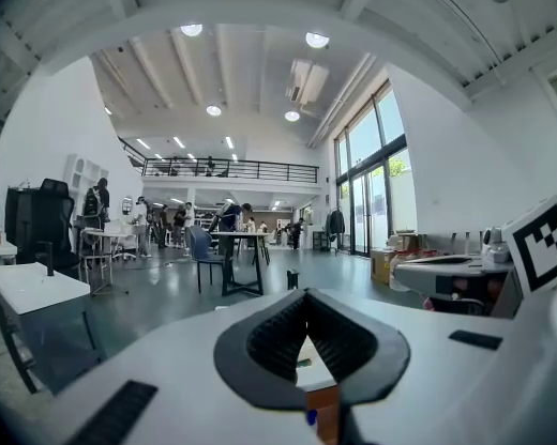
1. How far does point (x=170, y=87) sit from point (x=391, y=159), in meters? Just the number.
8.111
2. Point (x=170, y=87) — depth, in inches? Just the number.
182.0
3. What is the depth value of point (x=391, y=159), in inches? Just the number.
115.5
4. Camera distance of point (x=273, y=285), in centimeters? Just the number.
231.7
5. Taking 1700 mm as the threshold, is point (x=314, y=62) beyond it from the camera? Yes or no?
Yes.
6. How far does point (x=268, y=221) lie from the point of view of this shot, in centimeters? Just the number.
698.6
